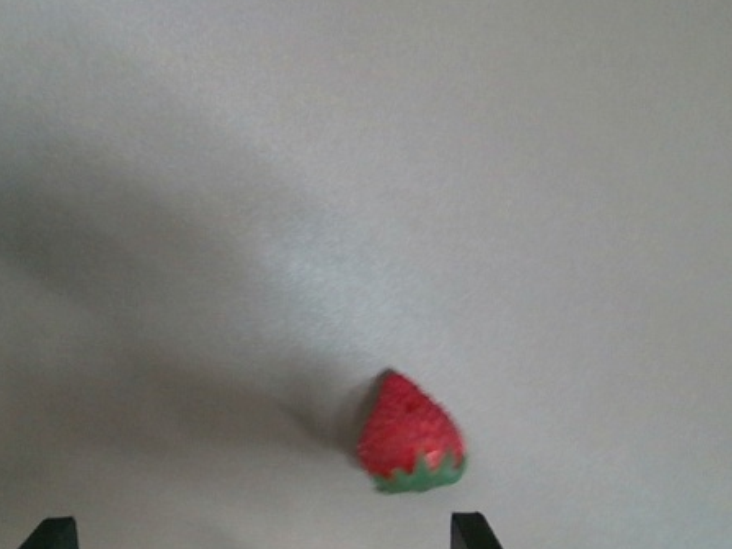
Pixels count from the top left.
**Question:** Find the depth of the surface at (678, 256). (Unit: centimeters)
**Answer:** roughly 22.7 centimeters

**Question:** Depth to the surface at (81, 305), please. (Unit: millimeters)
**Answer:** roughly 179 millimeters

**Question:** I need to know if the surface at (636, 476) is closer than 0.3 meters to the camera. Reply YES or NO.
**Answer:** YES

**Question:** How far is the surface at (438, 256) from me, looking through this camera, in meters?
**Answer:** roughly 0.205 meters

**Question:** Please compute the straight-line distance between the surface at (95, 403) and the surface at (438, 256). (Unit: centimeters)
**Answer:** roughly 11.5 centimeters

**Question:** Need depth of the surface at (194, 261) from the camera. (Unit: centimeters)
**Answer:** roughly 18.6 centimeters

